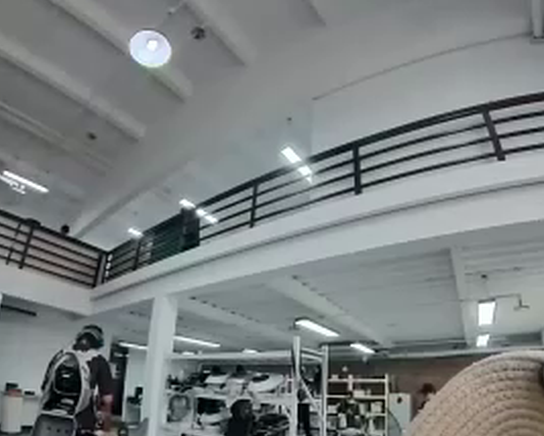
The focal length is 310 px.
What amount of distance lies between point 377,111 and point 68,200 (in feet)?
26.35

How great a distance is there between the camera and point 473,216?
2030mm

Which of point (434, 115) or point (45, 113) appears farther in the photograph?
point (45, 113)

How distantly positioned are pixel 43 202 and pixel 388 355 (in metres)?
9.38

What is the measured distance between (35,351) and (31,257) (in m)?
1.78

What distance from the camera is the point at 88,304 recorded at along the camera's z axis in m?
5.03

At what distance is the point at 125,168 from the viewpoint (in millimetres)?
6753

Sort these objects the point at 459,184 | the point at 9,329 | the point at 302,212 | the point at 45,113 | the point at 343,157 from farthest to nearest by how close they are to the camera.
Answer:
the point at 45,113, the point at 9,329, the point at 343,157, the point at 302,212, the point at 459,184

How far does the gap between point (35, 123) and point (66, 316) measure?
4026mm

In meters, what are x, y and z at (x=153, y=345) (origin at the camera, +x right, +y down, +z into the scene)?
(-1.508, 1.506, 3.475)

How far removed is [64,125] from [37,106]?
666 millimetres

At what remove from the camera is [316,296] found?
13.548 feet

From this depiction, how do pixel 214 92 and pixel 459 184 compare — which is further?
pixel 214 92

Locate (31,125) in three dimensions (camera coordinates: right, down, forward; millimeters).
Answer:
(-4874, -2219, 5763)

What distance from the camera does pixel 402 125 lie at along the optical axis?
10.012 feet

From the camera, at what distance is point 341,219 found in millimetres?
2582

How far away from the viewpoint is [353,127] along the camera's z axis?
140.17 inches

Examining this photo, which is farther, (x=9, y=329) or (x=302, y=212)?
(x=9, y=329)

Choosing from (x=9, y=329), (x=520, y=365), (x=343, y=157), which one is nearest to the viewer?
(x=520, y=365)

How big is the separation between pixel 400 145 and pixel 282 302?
2.83 m

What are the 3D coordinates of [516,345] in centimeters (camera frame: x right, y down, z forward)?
(526.8, 236.0, 503.7)

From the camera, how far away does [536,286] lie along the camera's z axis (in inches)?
128.62

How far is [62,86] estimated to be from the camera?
523.2 cm
